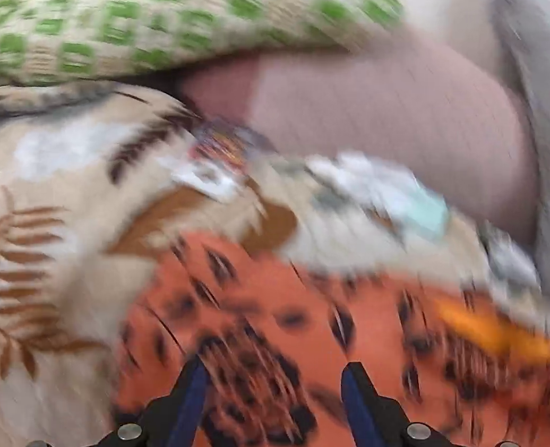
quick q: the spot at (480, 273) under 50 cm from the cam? Yes.
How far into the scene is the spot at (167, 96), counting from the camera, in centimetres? 34.0 cm.
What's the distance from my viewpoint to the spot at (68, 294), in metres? 0.187 m.
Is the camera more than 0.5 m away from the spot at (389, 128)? No.
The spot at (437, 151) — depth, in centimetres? 36.8 cm.
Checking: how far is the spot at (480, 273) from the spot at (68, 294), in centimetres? 41.4 cm.
